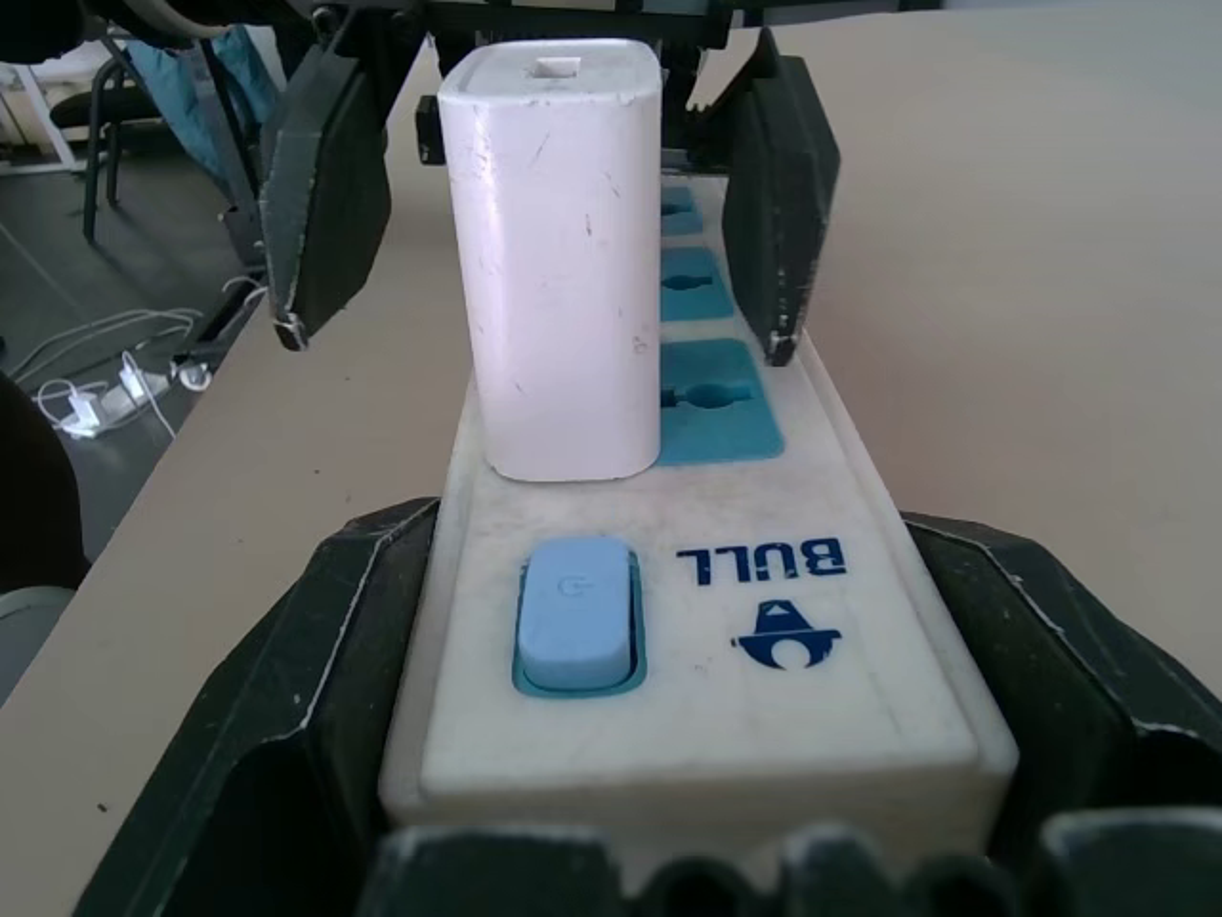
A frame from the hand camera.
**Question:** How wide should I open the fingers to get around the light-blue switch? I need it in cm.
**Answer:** 1.1 cm

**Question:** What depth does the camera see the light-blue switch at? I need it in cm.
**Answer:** 7.3 cm

